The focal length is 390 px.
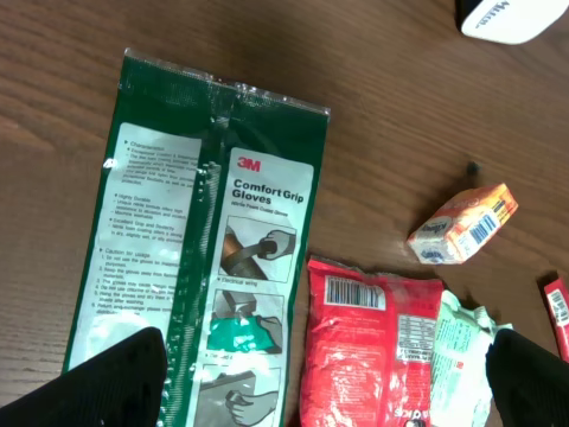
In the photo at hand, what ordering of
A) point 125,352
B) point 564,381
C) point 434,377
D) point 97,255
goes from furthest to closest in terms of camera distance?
point 434,377
point 97,255
point 125,352
point 564,381

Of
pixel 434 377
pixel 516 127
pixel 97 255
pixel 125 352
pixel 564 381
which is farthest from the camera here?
pixel 516 127

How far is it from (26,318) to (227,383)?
123mm

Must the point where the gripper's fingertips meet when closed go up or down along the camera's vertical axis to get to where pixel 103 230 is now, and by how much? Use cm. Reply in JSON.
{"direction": "up", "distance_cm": 2.4}

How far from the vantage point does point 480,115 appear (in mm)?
344

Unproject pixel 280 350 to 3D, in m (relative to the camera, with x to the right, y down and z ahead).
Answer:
(-0.002, 0.092, 0.260)

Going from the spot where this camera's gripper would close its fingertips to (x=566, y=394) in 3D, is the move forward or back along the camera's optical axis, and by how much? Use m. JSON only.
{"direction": "back", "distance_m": 0.035}

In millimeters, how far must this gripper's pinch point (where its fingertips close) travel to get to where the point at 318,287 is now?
174

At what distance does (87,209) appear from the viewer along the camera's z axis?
251 millimetres

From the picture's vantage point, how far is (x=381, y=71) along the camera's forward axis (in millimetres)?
318

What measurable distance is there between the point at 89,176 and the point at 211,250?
8.8cm

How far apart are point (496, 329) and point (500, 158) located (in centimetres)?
15.8

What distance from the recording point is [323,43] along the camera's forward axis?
305 millimetres

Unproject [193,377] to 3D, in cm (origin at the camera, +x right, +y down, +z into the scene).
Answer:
(-5.6, 10.2, 24.6)

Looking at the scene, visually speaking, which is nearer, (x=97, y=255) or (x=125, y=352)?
(x=125, y=352)

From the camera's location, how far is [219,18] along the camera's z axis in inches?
11.17

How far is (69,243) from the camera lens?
247 mm

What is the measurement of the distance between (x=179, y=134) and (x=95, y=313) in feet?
0.394

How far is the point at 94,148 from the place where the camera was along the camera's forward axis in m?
0.255

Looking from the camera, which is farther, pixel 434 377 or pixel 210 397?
pixel 434 377

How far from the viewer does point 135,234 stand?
247 millimetres

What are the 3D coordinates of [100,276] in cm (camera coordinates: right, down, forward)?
(-10.9, 3.8, 24.1)

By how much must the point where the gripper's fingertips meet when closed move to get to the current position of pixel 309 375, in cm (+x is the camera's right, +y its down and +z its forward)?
(0.9, 7.5, 16.4)

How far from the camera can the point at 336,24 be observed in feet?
1.016

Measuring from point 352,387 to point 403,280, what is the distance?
3.46 inches

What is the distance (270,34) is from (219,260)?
0.173 meters
